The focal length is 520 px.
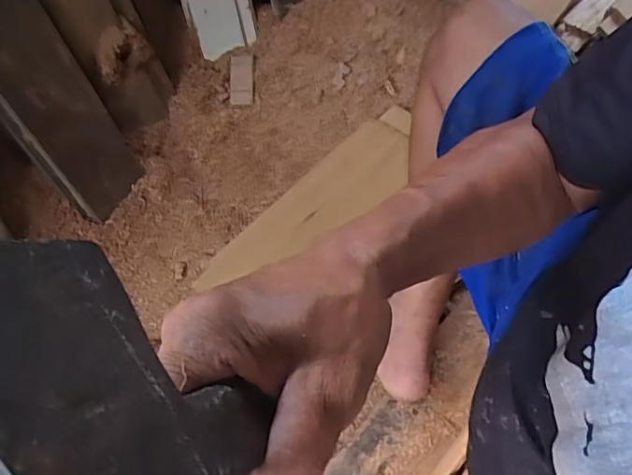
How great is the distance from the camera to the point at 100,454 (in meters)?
0.124

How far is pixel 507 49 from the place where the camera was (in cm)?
52.9

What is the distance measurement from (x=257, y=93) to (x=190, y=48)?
15.5 centimetres

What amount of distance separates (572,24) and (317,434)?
3.686 ft

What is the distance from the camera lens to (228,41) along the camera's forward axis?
1.039 metres

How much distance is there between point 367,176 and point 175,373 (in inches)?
30.10

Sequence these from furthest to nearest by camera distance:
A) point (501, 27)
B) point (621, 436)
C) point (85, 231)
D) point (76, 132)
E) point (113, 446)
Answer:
point (85, 231)
point (76, 132)
point (501, 27)
point (621, 436)
point (113, 446)

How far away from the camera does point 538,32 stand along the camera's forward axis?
1.742 ft

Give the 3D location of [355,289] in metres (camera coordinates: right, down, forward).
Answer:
(0.017, 0.022, 0.216)

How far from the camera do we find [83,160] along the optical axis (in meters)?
0.895

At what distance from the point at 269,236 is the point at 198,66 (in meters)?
0.394

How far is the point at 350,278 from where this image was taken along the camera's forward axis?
0.727ft

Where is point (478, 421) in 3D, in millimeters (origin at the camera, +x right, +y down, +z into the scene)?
(155, 176, 497)

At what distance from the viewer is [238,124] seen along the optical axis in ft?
3.338

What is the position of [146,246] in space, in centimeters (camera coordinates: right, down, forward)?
(-32.0, 1.7, 98.0)

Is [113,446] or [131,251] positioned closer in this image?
[113,446]

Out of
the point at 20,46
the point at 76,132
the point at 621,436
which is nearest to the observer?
the point at 621,436

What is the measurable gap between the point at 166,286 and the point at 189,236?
0.103 m

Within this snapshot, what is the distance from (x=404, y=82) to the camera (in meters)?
1.042

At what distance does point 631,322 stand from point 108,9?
2.780ft

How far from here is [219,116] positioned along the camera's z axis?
1.016 m

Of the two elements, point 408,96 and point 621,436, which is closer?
point 621,436

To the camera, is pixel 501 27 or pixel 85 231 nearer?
pixel 501 27
